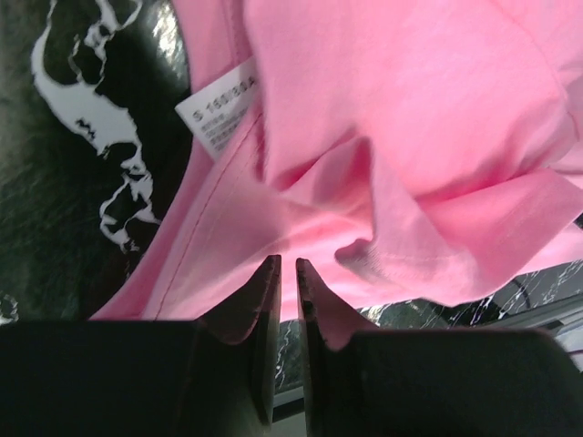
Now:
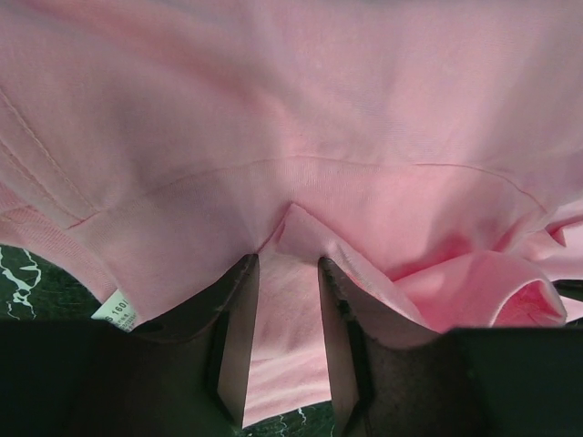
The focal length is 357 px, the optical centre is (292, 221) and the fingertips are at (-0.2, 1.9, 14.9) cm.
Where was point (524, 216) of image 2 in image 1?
[558, 141]
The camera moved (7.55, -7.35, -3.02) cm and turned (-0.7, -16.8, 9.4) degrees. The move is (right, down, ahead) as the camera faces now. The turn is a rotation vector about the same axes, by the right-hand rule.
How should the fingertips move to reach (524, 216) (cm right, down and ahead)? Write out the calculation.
Match in image 1: (558, 141)
Lens distortion: small
With the camera's turn undone = (558, 141) rotated by (0.7, 16.8, -9.4) degrees = (749, 41)
Parallax in x = 749 − 524 = 225 px
Pixels from centre = 749 − 292 = 457 px
Depth = (focal length × move right − pixels from centre × move ahead) / parallax = (357 × 7.55 − 457 × (-3.02)) / 225 = (2695.35 − (-1380.14)) / 225 = 4075.49 / 225 = 18.1 cm
Right of the camera = (x − centre x) × depth / focal length = (524 − 292) × 18.1 / 357 = 11.8 cm
Down from the camera = (y − centre y) × depth / focal length = (216 − 221) × 18.1 / 357 = -0.3 cm
From the fingertips = (right, down, depth) − fingertips = (11.8, -0.3, 18.1) − (-0.2, 1.9, 14.9) = (12.0, -2.2, 3.2) cm
Would closing now pinch that exact spot? no
